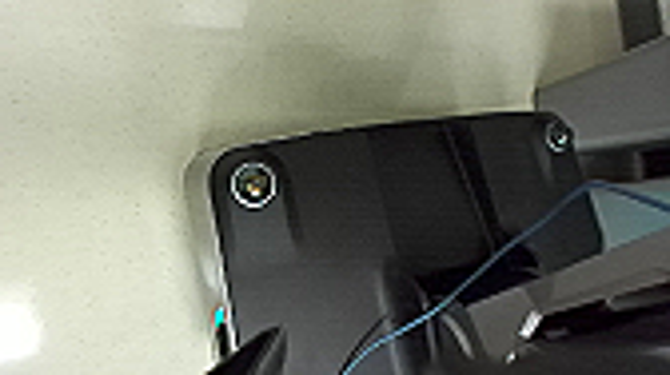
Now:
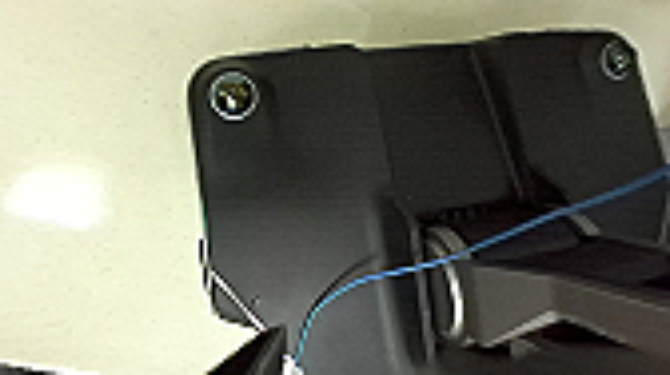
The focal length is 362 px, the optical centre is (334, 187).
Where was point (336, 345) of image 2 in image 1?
out of view
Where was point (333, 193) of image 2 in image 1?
[346, 268]
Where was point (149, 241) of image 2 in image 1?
[134, 312]
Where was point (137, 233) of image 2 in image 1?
[121, 305]
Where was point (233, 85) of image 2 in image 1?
[253, 174]
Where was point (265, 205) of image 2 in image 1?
[286, 284]
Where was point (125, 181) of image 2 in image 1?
[107, 251]
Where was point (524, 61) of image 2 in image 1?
[489, 139]
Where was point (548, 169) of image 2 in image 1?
[515, 230]
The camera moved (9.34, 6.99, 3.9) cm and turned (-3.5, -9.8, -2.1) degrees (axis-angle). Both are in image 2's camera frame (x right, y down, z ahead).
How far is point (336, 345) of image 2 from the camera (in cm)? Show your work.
In image 1: out of view, so can't triangulate
Depth: about 39.3 cm
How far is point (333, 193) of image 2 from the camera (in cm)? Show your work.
In image 1: (346, 268)
Lens distortion: small
Without the rotation = (346, 268) rotated by (3.5, 9.8, 2.1) degrees = (406, 248)
Disparity in x = 406 - 333 = 73 px
Pixels from centre = 406 - 334 = 72 px
Depth = (focal length * move right - pixels from centre * move ahead) / disparity = (362 * 9.34 - 72 * 3.9) / 73 = (3381.08 - 280.8) / 73 = 3100.28 / 73 = 42.5 cm
